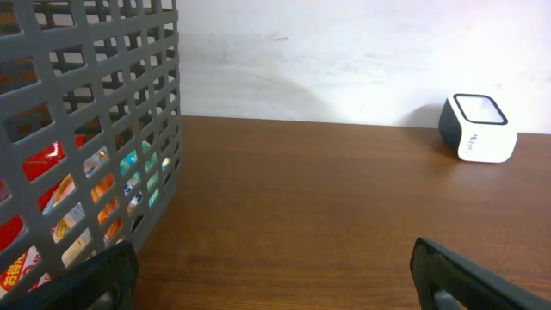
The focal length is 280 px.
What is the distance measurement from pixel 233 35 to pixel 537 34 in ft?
1.873

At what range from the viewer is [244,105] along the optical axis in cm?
63.4

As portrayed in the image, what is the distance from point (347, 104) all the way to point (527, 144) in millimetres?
360

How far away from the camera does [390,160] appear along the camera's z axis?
0.481 m

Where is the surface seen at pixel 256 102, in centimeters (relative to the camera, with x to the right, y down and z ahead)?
(-4.3, -11.9, 62.7)

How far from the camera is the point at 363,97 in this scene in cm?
60.2

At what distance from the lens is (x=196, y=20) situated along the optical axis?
0.549 meters

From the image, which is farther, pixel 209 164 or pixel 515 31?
pixel 515 31

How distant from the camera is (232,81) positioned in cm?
60.7

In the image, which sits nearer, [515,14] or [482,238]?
[482,238]

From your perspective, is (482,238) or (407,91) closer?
(482,238)

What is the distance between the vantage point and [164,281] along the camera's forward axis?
273mm

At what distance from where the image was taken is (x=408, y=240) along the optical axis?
0.325m

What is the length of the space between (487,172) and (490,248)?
189 millimetres

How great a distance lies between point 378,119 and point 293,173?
11.57 inches

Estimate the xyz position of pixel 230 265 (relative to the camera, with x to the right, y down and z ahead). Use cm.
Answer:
(-4.8, 11.5, 29.0)

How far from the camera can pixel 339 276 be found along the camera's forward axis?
0.282 m
